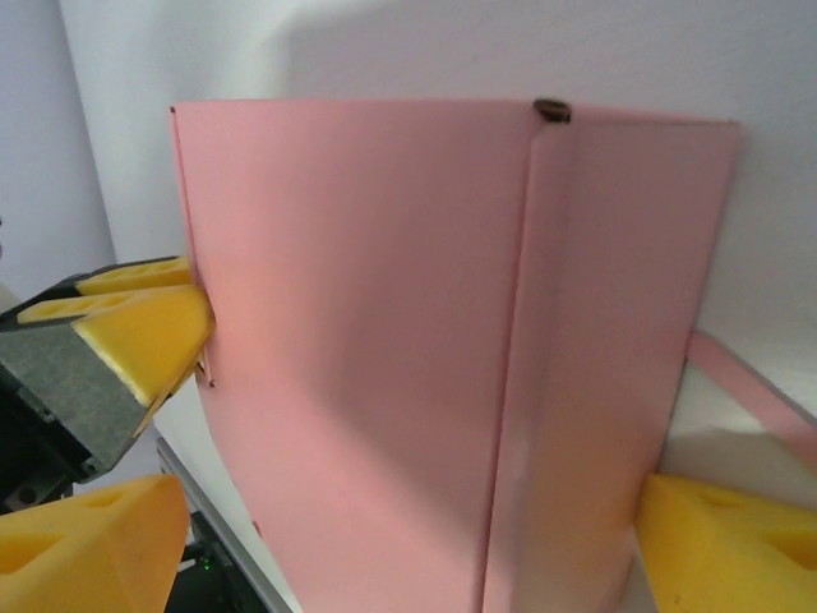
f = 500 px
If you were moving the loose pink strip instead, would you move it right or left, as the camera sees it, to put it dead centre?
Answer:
left
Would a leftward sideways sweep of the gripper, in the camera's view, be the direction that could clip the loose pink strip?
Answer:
no
